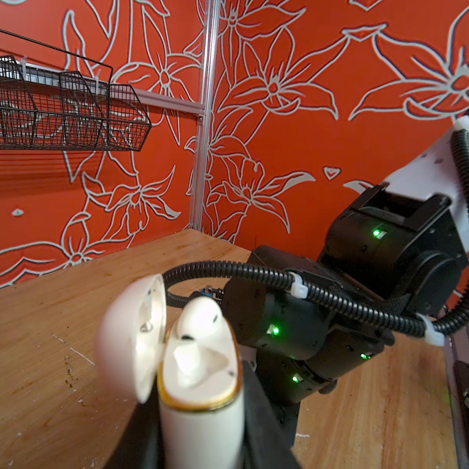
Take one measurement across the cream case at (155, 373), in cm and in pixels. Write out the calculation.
True size ≈ 3.9 cm
Opposite edges: (99, 376), (241, 369)
Apparent size = √((241 - 99)² + (376 - 369)²) = 142 px
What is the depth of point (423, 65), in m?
0.566
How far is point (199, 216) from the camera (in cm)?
102.1
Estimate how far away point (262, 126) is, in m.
0.811
